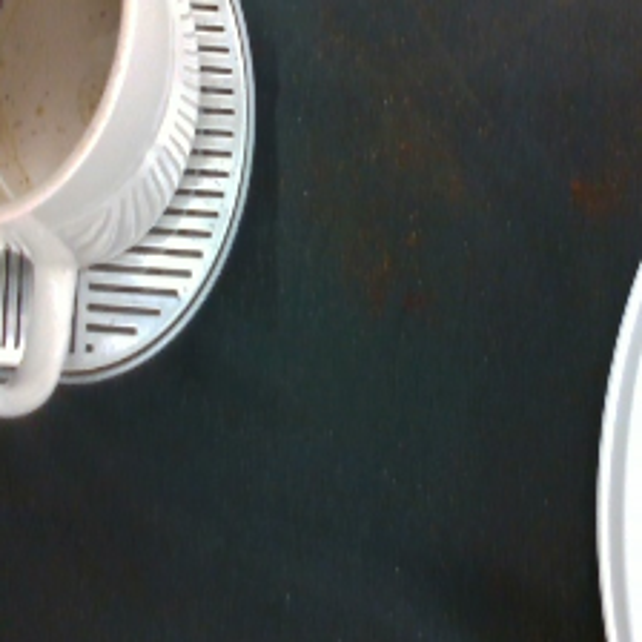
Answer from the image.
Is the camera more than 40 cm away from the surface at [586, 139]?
no
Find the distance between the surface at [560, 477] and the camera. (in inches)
12.4 in
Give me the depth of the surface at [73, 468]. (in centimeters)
30.9 cm
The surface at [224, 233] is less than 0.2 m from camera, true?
no
